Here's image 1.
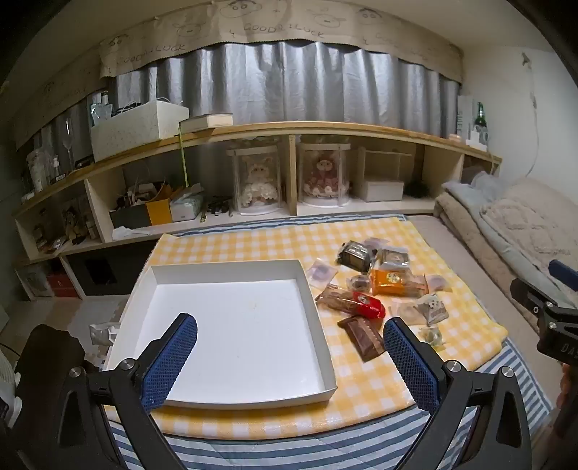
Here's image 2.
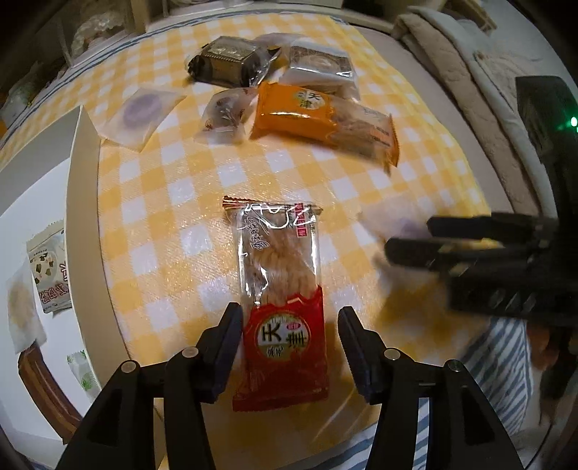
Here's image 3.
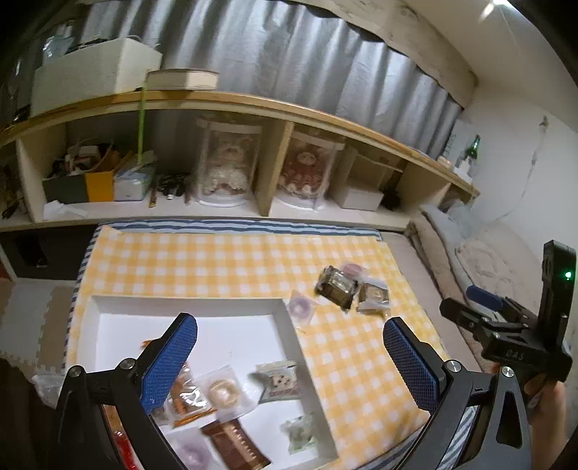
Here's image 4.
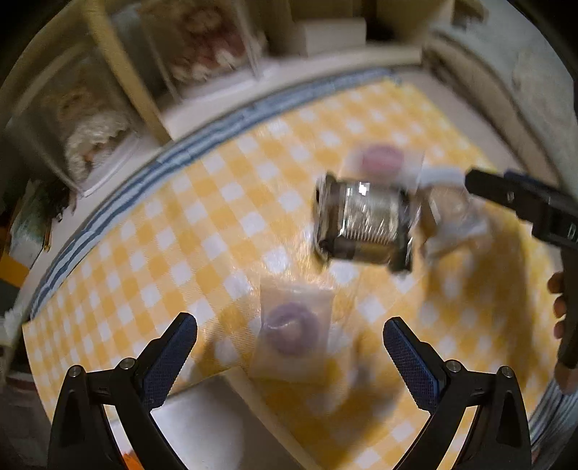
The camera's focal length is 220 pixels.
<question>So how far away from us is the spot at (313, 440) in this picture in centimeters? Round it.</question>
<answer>About 19 cm from the camera.</answer>
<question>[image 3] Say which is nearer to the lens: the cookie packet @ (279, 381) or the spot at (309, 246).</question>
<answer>The cookie packet @ (279, 381) is the nearer one.</answer>
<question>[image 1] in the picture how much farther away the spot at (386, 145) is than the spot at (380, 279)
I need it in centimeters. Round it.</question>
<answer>42 cm farther.</answer>
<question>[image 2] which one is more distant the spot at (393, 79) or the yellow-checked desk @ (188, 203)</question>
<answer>the spot at (393, 79)</answer>
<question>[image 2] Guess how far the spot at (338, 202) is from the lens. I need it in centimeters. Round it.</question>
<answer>Looks like 17 cm.</answer>
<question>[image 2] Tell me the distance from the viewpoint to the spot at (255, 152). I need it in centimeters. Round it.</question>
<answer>Roughly 16 cm from the viewpoint.</answer>
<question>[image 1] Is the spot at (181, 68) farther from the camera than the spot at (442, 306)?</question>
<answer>Yep</answer>
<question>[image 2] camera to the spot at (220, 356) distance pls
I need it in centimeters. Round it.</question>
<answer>Roughly 8 cm.</answer>
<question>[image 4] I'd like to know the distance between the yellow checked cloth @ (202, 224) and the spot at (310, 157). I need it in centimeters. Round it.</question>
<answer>That's roughly 15 cm.</answer>
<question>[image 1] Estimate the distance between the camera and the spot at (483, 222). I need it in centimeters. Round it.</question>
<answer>Looks like 53 cm.</answer>
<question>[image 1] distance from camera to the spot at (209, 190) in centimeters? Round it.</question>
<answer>Somewhere near 86 cm.</answer>
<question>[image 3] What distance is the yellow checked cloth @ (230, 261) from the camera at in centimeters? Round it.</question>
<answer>43 cm, roughly.</answer>
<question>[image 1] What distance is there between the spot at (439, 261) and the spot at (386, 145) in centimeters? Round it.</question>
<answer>~58 cm</answer>
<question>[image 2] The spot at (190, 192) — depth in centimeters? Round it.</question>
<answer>The camera is 15 cm from the spot at (190, 192).</answer>
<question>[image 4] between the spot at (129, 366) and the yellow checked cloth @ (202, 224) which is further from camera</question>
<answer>I'd go with the yellow checked cloth @ (202, 224).</answer>
